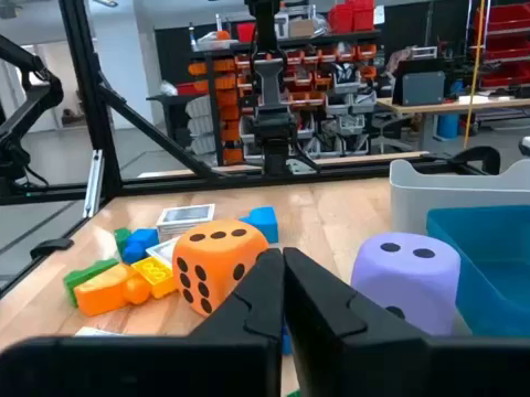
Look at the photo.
- Is pulling the green brick at (77, 277) to the right in the photo a way to move it away from the purple die at (409, 264)?
= no
- If one person said the green brick at (77, 277) is left of the purple die at (409, 264) and another said the purple die at (409, 264) is left of the green brick at (77, 277), which claim would be wrong, the first claim or the second claim?
= the second claim
